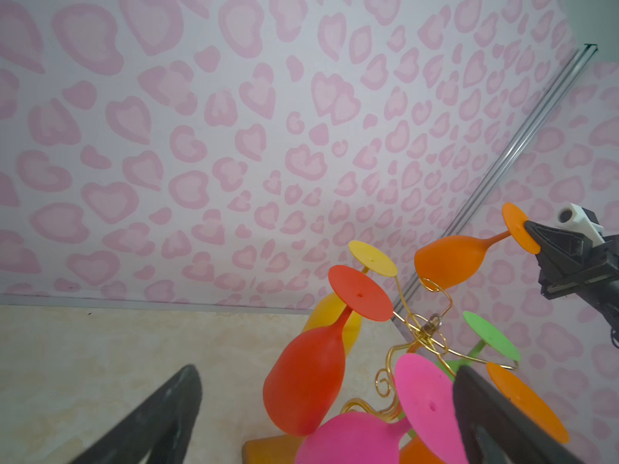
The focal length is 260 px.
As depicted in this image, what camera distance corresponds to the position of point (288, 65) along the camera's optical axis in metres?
0.452

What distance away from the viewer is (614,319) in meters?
0.326

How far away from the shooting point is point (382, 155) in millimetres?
624

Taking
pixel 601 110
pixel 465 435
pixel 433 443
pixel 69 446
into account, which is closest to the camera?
pixel 465 435

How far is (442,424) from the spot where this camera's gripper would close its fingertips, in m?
0.156

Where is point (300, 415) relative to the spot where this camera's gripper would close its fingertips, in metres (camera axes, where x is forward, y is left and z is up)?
(0.184, 0.013, -0.133)

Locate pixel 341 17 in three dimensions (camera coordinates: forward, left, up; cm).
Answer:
(44.6, -5.7, 34.7)

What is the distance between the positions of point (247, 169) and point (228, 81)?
0.463 feet

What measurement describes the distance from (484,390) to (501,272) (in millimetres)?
860

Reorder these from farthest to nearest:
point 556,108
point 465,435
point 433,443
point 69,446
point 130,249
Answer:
1. point 556,108
2. point 130,249
3. point 69,446
4. point 433,443
5. point 465,435

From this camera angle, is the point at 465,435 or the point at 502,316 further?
the point at 502,316

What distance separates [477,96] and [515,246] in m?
0.416

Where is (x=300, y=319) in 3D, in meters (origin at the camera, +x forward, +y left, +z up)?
(0.721, 0.023, -0.225)

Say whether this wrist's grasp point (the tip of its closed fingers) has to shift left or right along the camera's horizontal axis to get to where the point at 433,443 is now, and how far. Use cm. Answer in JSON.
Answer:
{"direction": "right", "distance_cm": 7.8}

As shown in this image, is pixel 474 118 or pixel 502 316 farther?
pixel 502 316

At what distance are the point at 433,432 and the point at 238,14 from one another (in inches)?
20.54

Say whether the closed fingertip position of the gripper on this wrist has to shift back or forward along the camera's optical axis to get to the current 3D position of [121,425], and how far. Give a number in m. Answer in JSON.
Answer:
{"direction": "back", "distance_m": 0.023}

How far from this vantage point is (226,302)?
0.659m

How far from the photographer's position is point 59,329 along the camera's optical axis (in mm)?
437

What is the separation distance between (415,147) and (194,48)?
1.677ft

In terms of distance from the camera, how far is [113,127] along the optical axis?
15.89 inches

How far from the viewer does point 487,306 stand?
76.4 cm

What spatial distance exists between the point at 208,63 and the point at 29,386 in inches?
19.21

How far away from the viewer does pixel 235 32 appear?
40.2cm

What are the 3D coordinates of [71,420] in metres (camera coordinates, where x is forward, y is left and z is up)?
(0.357, 0.310, -0.231)

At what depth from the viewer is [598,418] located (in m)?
0.548

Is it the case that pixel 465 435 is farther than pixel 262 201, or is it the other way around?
pixel 262 201
